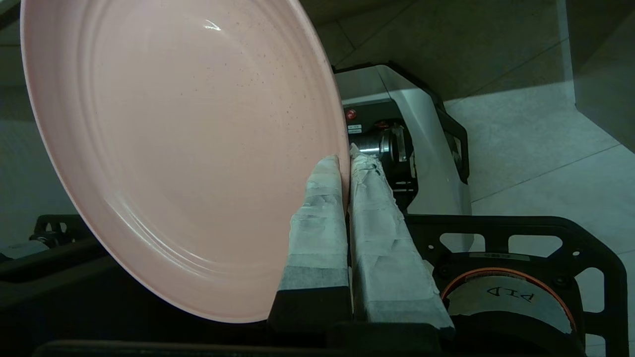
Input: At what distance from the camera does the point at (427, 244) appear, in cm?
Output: Estimated at 27.8 centimetres.
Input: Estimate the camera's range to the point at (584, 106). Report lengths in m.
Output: About 0.822 metres from the camera.
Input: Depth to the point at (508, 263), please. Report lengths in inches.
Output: About 9.5 inches.
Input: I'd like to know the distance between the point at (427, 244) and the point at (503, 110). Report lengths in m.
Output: The distance is about 0.930 metres.
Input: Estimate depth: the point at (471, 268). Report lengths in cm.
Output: Somewhere near 25.0 centimetres.
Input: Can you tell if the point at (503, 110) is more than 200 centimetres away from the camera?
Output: No
